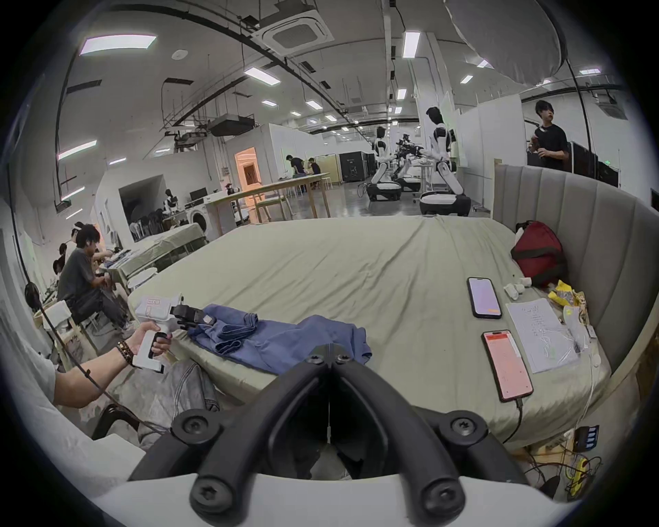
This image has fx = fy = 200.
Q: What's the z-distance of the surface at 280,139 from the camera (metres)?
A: around 6.49 meters
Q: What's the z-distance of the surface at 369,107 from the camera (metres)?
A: around 6.84 meters
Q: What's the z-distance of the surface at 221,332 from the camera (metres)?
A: around 0.40 meters
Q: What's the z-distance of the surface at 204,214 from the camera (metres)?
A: around 2.54 meters
